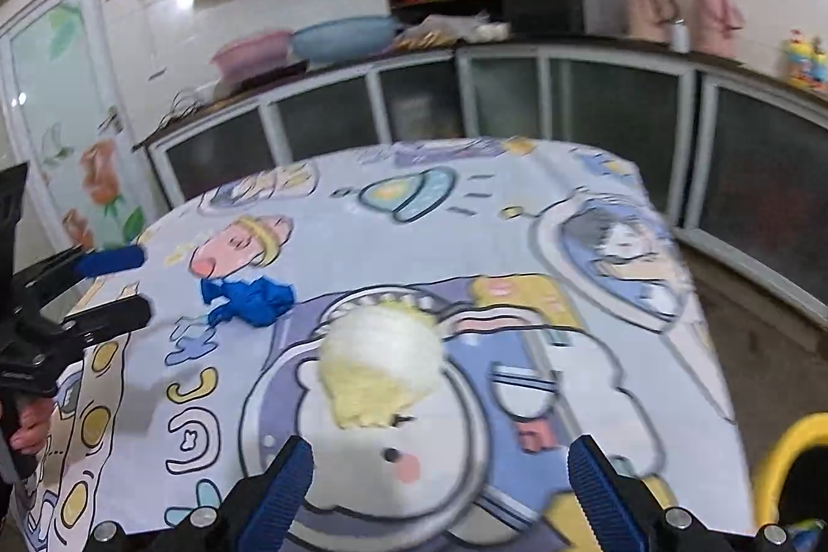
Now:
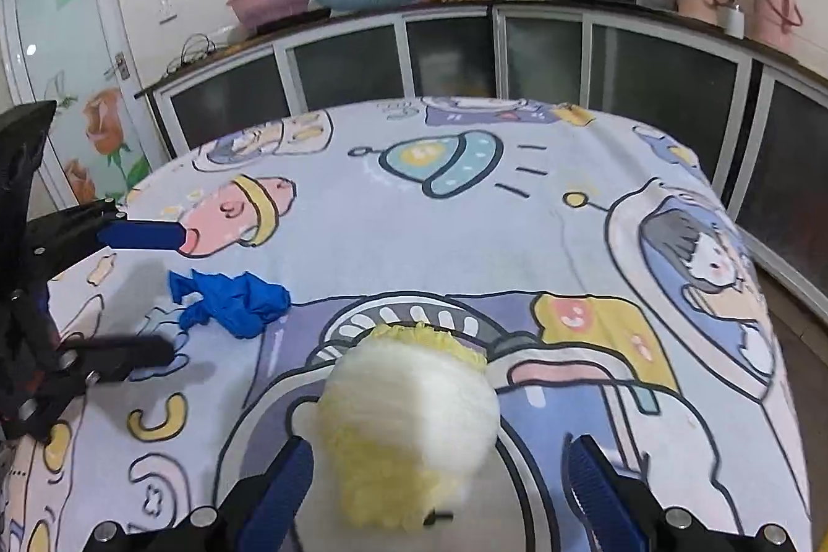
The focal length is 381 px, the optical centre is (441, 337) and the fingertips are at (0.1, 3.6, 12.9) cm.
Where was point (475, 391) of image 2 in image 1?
[427, 342]
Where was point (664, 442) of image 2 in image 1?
[573, 362]
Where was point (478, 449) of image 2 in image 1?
[429, 376]
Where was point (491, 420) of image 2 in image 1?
[439, 358]
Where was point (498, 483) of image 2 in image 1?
[444, 395]
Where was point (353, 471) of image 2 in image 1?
[342, 397]
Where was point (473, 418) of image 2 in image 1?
[426, 358]
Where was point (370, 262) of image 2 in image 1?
[353, 269]
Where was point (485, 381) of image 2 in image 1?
[434, 335]
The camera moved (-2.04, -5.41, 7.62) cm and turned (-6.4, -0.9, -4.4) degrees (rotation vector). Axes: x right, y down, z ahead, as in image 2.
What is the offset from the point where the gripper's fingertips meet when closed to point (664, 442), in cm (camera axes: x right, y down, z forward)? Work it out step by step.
In image 1: (573, 362)
Lens distortion: too large to triangulate
Estimated depth ≈ 15.5 cm
Right of the camera ≈ 10.7 cm
Down from the camera ≈ 5.0 cm
Offset = (right, down, depth) - fingertips = (10.7, 5.0, 15.5) - (0.1, 3.6, 12.9) = (10.6, 1.4, 2.6) cm
Between the fingers? no
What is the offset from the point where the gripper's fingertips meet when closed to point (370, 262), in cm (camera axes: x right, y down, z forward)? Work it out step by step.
In image 1: (353, 269)
Lens distortion: small
Without the rotation = (353, 269) rotated by (6.4, 0.9, 4.4) degrees = (364, 218)
Shift in y = 218 - 262 = -44 px
Pixels from centre = 218 - 337 = -119 px
Depth = (focal length * move down - pixels from centre * move ahead) / shift = (381 * (-5.41) - (-119) * 7.62) / (-44) = (-2061.21 - (-906.78)) / (-44) = -1154.43 / (-44) = 26.2 cm
Right of the camera ≈ -5.0 cm
Down from the camera ≈ -5.3 cm
Offset = (right, down, depth) - fingertips = (-5.0, -5.3, 26.2) - (0.1, 3.6, 12.9) = (-5.1, -8.9, 13.3) cm
Between the fingers? no
